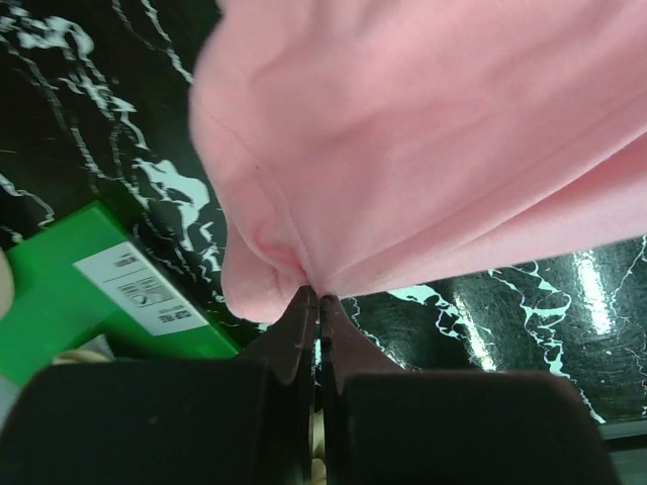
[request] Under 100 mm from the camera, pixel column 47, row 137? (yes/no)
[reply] no
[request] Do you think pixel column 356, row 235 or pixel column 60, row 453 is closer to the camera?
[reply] It's pixel column 60, row 453.
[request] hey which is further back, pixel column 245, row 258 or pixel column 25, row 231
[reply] Pixel column 25, row 231 is the more distant one.
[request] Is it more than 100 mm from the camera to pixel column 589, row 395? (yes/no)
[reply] yes
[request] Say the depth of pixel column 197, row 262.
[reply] Approximately 233 mm.
